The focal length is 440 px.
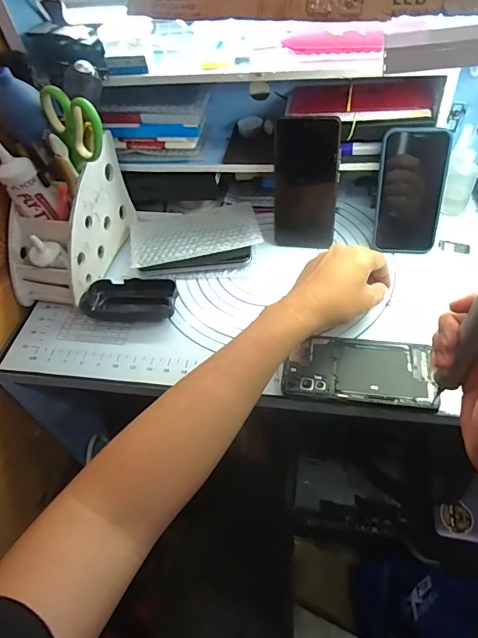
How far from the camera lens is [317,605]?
3.292 feet

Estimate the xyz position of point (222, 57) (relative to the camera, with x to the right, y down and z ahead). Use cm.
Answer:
(-2.0, -32.9, 53.2)

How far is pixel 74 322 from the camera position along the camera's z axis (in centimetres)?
53.4

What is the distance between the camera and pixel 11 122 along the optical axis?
1.507 ft

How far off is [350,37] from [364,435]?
694 mm

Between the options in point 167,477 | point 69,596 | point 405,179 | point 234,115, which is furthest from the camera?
point 405,179

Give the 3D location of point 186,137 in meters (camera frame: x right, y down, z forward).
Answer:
(-0.068, -0.237, 0.558)

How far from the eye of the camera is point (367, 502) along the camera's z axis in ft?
2.692

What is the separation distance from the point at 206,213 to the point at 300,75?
218 millimetres

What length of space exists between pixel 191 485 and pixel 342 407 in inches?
6.49

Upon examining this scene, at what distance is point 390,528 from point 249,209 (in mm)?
619

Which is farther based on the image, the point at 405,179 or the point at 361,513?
the point at 361,513

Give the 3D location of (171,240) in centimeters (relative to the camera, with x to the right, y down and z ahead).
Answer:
(-8.8, -10.5, 57.5)

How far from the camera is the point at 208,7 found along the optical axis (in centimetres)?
38.6

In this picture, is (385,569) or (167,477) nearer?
(167,477)

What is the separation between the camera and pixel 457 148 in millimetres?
541

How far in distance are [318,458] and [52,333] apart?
56.2cm

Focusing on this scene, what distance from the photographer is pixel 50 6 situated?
1.586 feet

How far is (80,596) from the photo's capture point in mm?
288

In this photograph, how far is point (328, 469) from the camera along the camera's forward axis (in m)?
0.869

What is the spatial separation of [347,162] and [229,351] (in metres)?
0.290

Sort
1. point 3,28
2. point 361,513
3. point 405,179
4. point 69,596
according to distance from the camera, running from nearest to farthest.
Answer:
point 69,596, point 3,28, point 405,179, point 361,513

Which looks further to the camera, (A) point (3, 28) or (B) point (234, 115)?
(B) point (234, 115)
